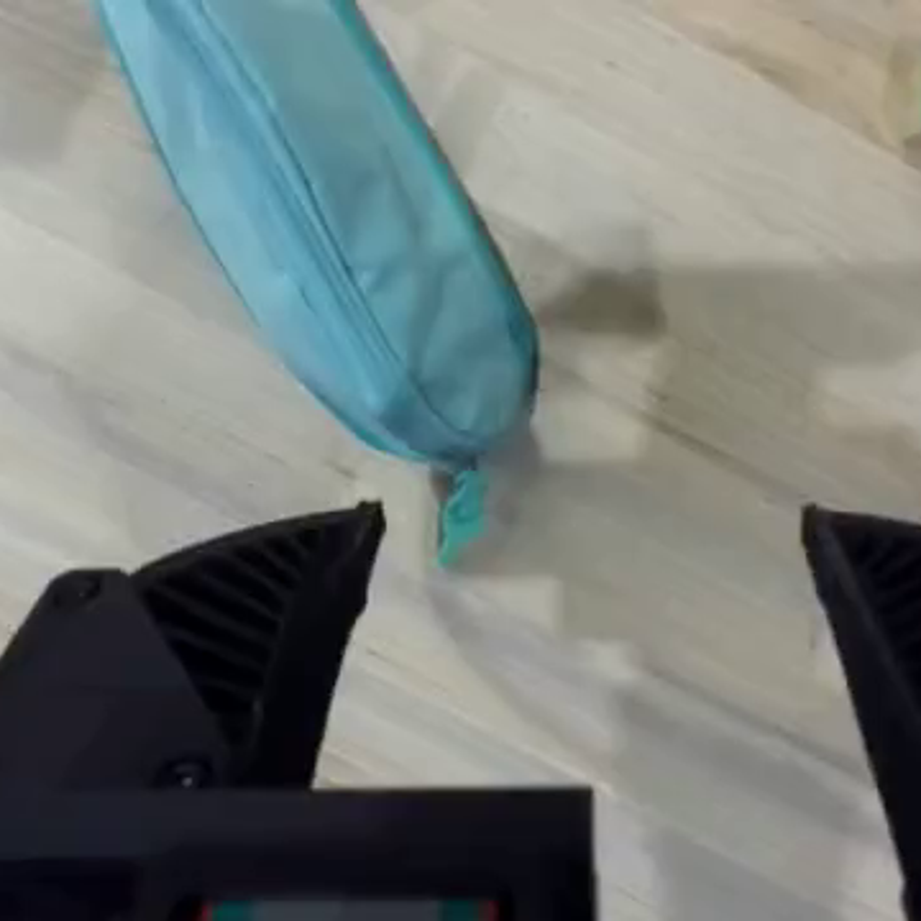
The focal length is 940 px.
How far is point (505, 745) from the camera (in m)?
0.397
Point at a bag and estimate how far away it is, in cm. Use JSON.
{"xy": [341, 226], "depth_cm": 28.0}
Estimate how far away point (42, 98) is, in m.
0.355
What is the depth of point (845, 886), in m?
0.408
